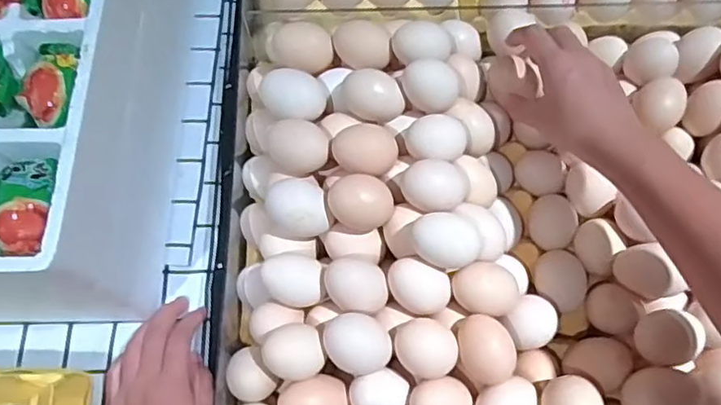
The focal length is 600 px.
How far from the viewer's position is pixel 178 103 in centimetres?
57.4

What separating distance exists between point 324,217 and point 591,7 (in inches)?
13.52

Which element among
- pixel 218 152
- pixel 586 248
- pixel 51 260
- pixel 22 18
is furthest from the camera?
pixel 218 152

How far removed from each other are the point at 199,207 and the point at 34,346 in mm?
177

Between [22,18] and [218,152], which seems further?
[218,152]

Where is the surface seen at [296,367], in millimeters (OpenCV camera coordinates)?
(-46, 120, 437)

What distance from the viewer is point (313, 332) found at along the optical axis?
440mm

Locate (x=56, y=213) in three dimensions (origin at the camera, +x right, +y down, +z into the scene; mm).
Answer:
(-177, 6, 348)

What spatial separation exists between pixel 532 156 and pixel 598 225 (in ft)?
0.288

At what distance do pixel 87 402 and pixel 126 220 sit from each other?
0.151 metres

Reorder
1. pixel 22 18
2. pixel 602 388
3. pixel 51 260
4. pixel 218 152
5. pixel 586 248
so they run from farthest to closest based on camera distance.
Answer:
pixel 218 152 > pixel 586 248 > pixel 602 388 > pixel 22 18 > pixel 51 260

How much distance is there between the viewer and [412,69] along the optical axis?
1.586ft

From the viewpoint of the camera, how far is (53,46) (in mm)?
415

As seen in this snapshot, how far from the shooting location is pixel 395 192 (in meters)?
0.474

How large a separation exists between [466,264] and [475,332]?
5.0 cm

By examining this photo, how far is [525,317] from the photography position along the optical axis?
47.3 centimetres

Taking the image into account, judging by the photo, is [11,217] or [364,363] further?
[364,363]

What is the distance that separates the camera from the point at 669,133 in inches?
21.38

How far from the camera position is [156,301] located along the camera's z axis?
502 mm

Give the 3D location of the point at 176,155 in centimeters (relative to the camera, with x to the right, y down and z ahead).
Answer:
(-17.1, -4.4, 55.5)

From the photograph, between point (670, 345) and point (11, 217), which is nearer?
point (11, 217)

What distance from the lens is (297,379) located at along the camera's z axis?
43.9cm

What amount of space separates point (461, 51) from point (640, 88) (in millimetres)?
165
